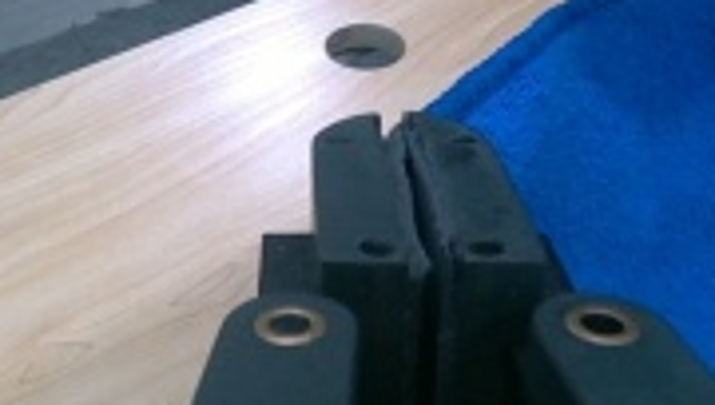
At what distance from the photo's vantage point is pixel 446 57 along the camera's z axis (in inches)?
20.60

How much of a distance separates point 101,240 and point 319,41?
19.8cm

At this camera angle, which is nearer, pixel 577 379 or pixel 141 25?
pixel 577 379

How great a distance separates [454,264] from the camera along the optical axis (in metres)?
0.080

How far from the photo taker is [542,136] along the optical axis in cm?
16.0

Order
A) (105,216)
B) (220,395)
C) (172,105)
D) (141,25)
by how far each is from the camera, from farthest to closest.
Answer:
(141,25)
(172,105)
(105,216)
(220,395)

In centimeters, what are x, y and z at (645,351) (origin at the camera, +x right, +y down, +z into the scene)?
(2.3, 1.2, 7.2)

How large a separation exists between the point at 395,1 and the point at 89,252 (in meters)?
0.272

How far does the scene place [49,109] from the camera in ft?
1.558

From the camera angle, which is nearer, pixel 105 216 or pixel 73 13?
pixel 105 216

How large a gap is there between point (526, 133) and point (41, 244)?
1.011 ft

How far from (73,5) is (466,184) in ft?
5.413

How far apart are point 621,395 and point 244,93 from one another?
0.440 metres

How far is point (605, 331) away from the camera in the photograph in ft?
0.253

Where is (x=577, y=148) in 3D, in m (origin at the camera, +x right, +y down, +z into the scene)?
(0.042, -0.010, 0.167)

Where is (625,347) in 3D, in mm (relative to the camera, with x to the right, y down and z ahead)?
(22, 12, 73)

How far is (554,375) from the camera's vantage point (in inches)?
2.78

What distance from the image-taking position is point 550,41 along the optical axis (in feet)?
0.527

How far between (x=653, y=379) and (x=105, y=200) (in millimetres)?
387

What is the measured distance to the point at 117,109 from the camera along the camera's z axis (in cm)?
47.7

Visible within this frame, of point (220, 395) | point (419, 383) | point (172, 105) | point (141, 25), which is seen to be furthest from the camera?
point (141, 25)

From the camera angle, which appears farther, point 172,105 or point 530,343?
point 172,105

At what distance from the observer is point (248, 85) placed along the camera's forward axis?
49.6 centimetres
